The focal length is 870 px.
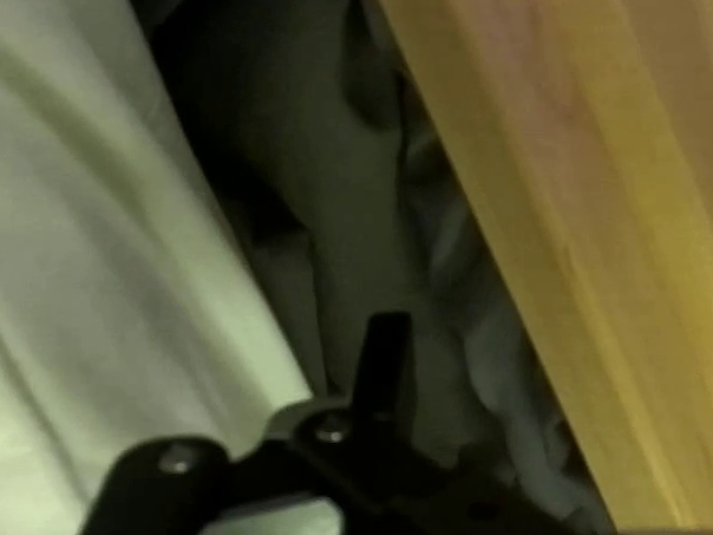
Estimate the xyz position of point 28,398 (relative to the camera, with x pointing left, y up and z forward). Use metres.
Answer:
(0.044, -0.018, 0.127)

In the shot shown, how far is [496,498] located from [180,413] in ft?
0.210

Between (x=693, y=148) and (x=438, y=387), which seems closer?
(x=693, y=148)

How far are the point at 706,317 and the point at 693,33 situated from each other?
61mm

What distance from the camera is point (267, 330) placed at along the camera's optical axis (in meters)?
0.165

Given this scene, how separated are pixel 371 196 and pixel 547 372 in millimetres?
74

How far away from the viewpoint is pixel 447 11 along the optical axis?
0.140 meters

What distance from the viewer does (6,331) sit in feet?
0.415

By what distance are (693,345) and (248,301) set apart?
0.278 ft

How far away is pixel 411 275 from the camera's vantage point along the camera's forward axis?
220 mm

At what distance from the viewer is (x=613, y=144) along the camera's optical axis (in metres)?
0.156

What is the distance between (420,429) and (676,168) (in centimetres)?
10.3

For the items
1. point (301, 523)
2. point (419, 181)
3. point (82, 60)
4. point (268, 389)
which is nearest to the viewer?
point (301, 523)

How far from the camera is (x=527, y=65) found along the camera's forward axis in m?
0.146

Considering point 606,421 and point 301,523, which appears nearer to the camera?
point 301,523

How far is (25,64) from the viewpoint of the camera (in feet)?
0.441

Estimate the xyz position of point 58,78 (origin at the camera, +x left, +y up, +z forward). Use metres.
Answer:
(0.043, 0.028, 0.137)

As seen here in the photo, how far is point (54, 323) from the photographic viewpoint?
130 mm

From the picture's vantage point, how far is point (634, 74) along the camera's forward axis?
0.533ft

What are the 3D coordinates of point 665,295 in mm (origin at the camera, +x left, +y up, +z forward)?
(-59, -5, 158)

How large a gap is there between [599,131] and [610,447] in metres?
0.058

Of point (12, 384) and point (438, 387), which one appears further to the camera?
point (438, 387)

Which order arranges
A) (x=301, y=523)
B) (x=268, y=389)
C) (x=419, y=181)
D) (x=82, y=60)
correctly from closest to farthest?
(x=301, y=523) → (x=82, y=60) → (x=268, y=389) → (x=419, y=181)
